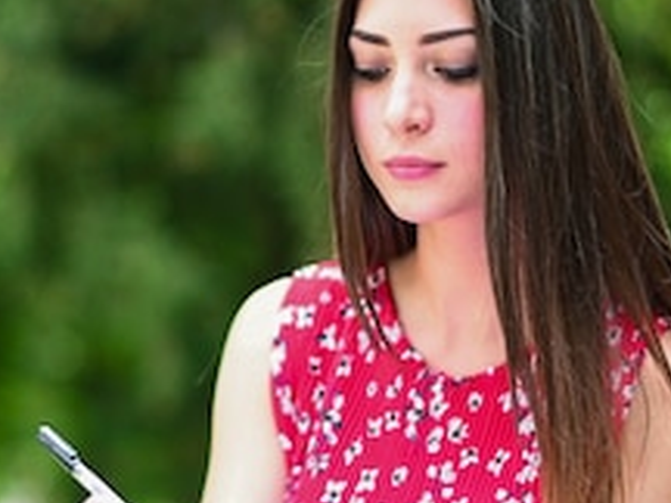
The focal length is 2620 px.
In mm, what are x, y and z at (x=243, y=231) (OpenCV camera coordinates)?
(-390, -86, 11159)

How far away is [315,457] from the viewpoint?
7.94 feet

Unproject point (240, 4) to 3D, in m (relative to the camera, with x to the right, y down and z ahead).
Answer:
(-0.34, -0.89, 9.51)

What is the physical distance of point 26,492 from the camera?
52.1 ft

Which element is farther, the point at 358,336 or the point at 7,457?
the point at 7,457

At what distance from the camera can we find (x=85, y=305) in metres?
9.99

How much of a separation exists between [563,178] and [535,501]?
27cm

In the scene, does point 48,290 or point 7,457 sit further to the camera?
point 7,457

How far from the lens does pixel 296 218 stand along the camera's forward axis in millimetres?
9801

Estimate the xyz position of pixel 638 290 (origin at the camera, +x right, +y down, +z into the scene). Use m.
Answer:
(0.26, 0.03, 2.26)

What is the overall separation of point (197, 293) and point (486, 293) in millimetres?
7626

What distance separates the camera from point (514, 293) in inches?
87.8

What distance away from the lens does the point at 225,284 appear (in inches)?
431

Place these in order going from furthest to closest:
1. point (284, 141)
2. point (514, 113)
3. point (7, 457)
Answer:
point (7, 457)
point (284, 141)
point (514, 113)

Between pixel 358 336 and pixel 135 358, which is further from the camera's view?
pixel 135 358

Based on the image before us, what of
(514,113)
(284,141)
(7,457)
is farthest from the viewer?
(7,457)

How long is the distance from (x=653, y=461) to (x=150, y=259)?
7.72 metres

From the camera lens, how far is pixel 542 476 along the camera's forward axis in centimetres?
220

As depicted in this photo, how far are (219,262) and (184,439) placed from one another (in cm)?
120

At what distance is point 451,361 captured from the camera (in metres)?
2.37

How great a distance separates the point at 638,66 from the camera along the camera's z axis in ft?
33.7

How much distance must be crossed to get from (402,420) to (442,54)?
0.35 meters

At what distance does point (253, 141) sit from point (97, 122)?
0.82 m
